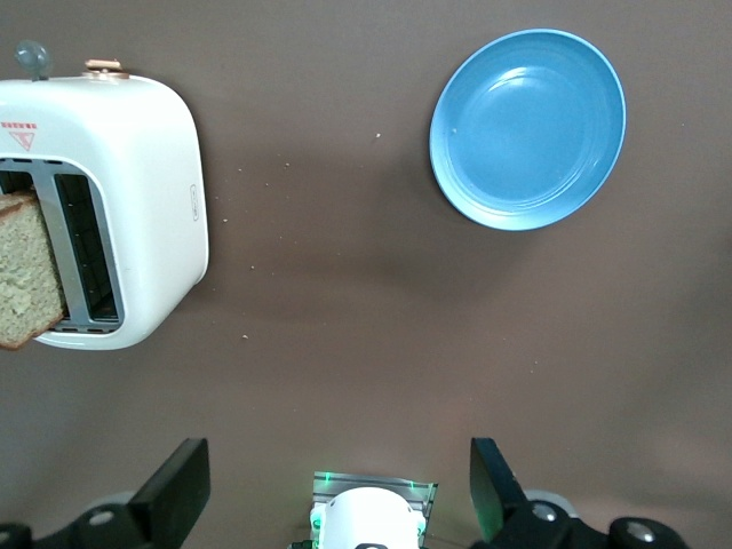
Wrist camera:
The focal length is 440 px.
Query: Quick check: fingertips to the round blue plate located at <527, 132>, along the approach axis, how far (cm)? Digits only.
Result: 32
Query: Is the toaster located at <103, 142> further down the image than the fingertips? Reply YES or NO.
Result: NO
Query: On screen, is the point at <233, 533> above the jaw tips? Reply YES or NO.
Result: NO
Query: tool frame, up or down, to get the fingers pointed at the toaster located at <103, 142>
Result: up
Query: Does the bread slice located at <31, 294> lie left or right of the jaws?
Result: left
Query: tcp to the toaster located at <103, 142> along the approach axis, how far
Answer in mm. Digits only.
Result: 168
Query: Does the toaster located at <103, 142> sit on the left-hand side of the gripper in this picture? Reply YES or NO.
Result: YES
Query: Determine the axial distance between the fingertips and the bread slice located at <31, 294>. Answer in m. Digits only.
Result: 0.18
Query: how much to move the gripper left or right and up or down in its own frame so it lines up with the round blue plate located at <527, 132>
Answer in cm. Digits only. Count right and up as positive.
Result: (18, 19)
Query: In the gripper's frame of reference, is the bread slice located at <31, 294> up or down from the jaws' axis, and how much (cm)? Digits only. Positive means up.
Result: 3
